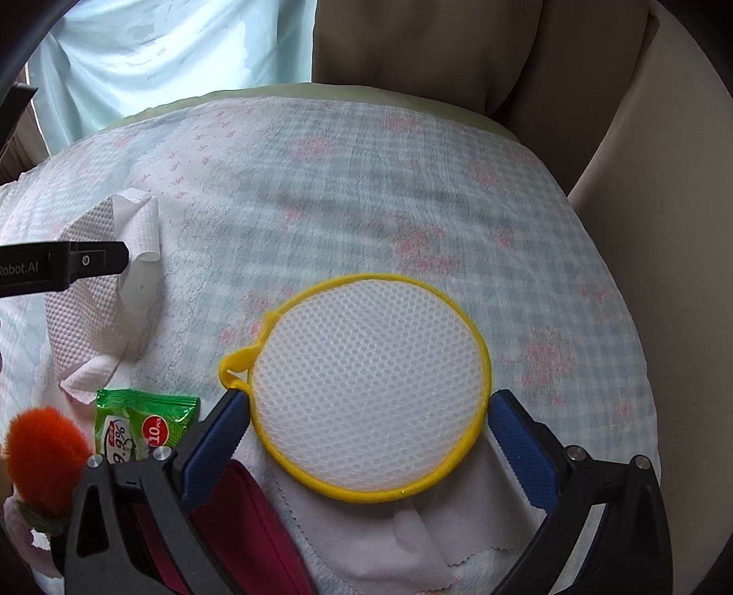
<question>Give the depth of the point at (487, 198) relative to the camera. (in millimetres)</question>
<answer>About 225 millimeters</answer>
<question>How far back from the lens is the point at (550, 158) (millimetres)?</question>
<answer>About 406 millimeters</answer>
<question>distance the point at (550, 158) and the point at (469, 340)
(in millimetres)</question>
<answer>About 531 millimeters</answer>
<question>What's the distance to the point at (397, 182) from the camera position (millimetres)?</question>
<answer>About 219 millimeters</answer>
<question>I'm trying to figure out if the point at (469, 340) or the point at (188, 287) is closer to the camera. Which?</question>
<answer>The point at (469, 340)</answer>
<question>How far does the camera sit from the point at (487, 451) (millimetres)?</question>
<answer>About 123 millimeters</answer>
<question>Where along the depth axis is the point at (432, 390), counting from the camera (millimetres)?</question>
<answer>About 114 millimeters</answer>
